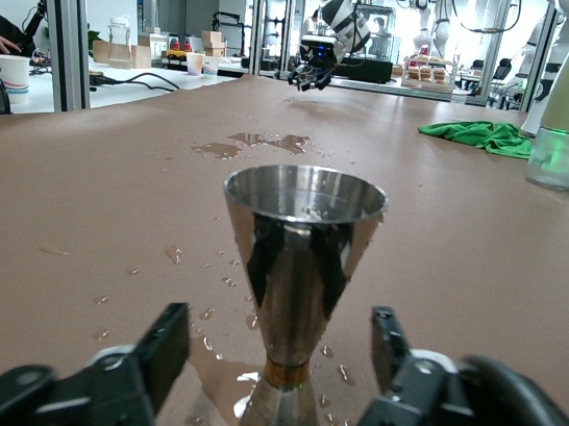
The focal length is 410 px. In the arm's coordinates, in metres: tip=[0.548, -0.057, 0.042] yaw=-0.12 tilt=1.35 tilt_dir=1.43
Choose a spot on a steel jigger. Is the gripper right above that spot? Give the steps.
Steel jigger: at (304, 271)
Going straight down, the gripper lands at: (276, 374)
Offset right in the picture ≈ 0.006 m
Offset up in the picture ≈ -0.032 m (measured in the arm's xy plane; from this camera angle, the point appears above the landing spot)
Picture right, in the arm's axes = (cos(yaw), sin(yaw)) = (cos(-0.12), sin(-0.12)) = (0.993, -0.120)
Picture up, in the arm's axes = (-sin(yaw), cos(yaw)) = (0.120, 0.993)
Move = offset right × picture right + offset up × picture up = 0.006 × (0.993, -0.120) + (-0.032) × (0.120, 0.993) = (0.002, -0.032) m
Goal = tip + move = (0.548, -0.057) + (0.002, -0.032) = (0.550, -0.089) m
Distance to move = √(0.002² + (-0.032)²) = 0.032 m
Lined up (within 0.02 m)? 0.032 ≥ 0.02, so no
